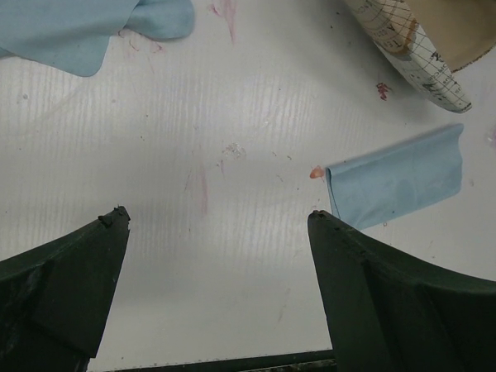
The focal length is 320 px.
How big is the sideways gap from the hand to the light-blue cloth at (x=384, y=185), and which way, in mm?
It comes to 140 millimetres to the right.

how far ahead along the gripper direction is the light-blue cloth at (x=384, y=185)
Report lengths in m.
That'd be 0.096 metres.

